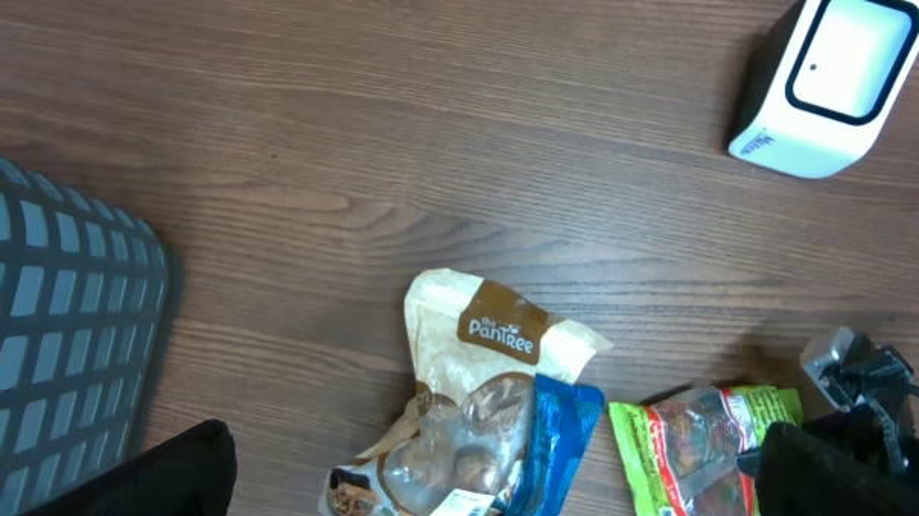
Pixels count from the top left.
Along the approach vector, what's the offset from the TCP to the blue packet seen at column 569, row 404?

226 mm

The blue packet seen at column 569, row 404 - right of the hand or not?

Yes

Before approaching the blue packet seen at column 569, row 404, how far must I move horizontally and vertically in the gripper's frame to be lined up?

61 mm right; 182 mm down

